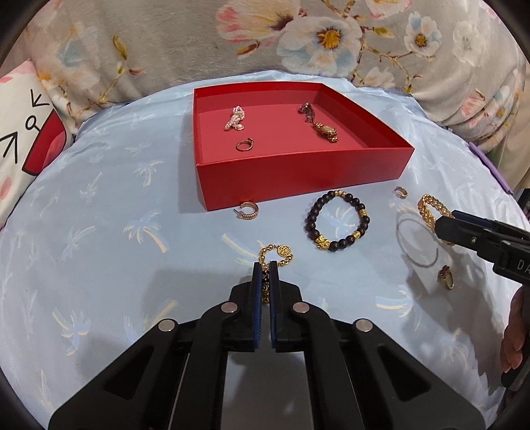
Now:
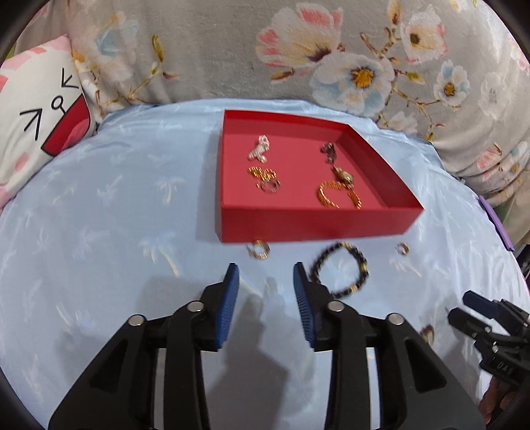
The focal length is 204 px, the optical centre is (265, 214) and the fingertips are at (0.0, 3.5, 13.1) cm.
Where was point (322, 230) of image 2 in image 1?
[311, 181]
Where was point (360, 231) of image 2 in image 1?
[351, 178]
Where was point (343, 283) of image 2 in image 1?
[343, 230]
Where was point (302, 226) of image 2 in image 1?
[289, 179]
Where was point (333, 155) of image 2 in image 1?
[311, 113]
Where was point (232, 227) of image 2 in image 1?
[214, 189]
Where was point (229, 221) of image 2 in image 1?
[210, 183]
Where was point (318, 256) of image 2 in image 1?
[311, 206]
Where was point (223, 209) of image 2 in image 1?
[200, 168]
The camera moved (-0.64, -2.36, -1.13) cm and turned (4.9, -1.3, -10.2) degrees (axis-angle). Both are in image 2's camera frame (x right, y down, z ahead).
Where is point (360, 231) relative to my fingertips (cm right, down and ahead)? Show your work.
Same point in image 1: (351, 178)
Lens distortion: too large to triangulate
Depth ~ 20.3 cm
Right of the camera ~ 10.3 cm
Down from the camera ~ 1.8 cm
From the fingertips = (right, down, depth) - fingertips = (10.3, 1.8, 20.3) - (0.0, 3.5, 13.1) = (10.3, -1.7, 7.2) cm
Between the fingers? no
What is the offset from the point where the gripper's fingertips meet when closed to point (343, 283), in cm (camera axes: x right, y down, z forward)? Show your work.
Same point in image 1: (343, 230)
Lens distortion: too large to triangulate
Depth ~ 17.1 cm
Right of the camera ~ 7.2 cm
Down from the camera ~ 6.3 cm
From the fingertips = (right, down, depth) - fingertips = (7.2, 6.3, 17.1) - (0.0, 3.5, 13.1) = (7.2, 2.8, 4.0) cm
Between the fingers? no
